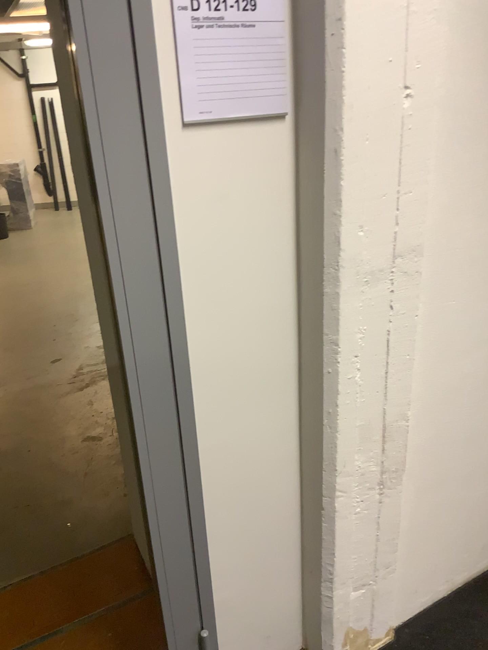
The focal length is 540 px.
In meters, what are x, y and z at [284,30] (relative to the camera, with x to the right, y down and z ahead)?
(0.08, -0.53, 0.99)

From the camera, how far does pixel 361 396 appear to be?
123 centimetres

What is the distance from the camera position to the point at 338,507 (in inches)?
51.9

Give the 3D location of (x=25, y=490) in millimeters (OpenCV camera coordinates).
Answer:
(-1134, 899, 2820)

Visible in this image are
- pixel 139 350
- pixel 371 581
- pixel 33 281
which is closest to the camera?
pixel 139 350

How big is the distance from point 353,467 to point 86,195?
2.83 ft

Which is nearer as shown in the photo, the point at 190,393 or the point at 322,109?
the point at 322,109

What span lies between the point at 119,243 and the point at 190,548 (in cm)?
75

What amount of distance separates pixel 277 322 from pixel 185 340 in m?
0.22

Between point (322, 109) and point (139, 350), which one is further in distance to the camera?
point (139, 350)

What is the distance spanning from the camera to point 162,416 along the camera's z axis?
1.13 m

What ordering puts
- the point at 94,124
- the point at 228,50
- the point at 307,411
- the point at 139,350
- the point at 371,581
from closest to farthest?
1. the point at 94,124
2. the point at 228,50
3. the point at 139,350
4. the point at 307,411
5. the point at 371,581

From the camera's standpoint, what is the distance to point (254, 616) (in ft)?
4.86

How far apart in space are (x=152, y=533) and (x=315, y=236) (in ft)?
2.58

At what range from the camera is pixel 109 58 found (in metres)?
0.87

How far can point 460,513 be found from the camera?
64.5 inches

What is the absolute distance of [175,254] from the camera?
1.03 metres

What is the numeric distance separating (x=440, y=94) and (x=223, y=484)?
3.15 feet

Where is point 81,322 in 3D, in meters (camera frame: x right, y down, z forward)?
(-0.98, 0.03, 3.29)

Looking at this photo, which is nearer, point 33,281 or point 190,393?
point 190,393

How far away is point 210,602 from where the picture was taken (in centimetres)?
138

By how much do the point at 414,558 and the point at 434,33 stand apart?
139 cm

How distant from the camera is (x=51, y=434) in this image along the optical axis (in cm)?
328
